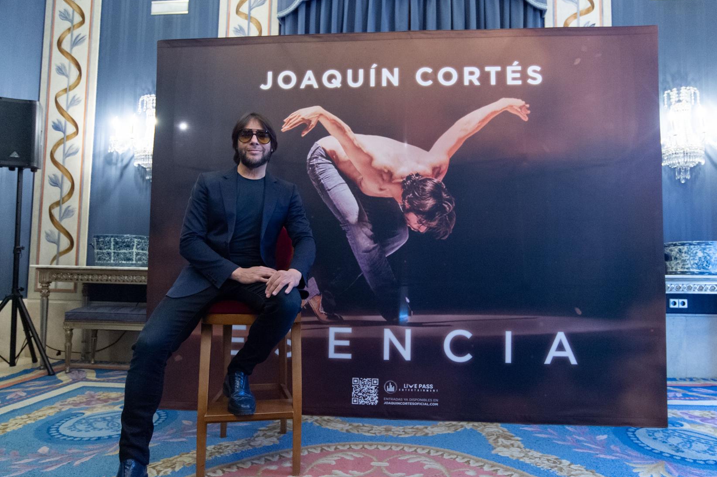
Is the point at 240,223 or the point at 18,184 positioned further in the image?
the point at 18,184

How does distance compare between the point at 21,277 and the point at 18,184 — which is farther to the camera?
the point at 21,277

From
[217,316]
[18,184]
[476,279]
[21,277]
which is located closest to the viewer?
[217,316]

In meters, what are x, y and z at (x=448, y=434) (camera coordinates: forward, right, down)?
(2.18, 0.44, 0.97)

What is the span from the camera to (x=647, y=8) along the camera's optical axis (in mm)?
3727

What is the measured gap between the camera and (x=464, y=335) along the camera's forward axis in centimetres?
243

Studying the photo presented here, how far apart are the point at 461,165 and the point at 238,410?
1.67 meters

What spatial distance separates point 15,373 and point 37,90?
2.51m

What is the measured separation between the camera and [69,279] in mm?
3509

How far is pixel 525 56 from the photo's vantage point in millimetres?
2512

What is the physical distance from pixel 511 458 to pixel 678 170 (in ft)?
9.57

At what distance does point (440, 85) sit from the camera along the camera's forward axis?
8.40 feet

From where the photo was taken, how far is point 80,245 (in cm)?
405

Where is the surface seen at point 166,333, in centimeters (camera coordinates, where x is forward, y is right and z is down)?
(173, -73, 36)

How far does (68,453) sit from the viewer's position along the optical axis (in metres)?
1.95

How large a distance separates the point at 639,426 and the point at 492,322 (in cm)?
92

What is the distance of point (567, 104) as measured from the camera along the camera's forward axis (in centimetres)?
247

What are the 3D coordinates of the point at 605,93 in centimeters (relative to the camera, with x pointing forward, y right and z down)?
(245, 135, -79)

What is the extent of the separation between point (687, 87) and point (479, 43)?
7.15 ft

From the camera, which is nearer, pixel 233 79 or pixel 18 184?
pixel 233 79

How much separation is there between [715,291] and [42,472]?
12.5 ft

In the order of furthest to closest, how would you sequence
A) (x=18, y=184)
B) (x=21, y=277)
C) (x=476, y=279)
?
(x=21, y=277) → (x=18, y=184) → (x=476, y=279)

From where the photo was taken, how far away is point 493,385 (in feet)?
7.86
